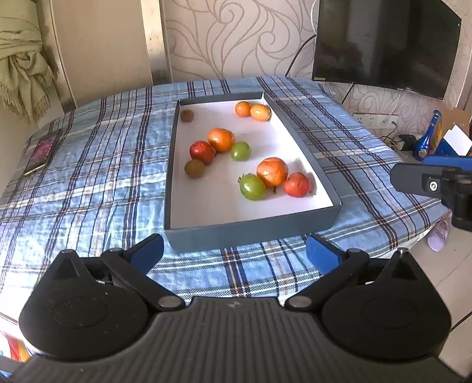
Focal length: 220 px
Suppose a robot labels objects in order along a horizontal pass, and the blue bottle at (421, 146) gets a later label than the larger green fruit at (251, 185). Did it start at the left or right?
left
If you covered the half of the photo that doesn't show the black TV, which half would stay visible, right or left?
right
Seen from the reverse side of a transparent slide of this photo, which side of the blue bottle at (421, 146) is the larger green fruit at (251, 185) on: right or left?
right
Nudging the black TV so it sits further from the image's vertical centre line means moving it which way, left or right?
right
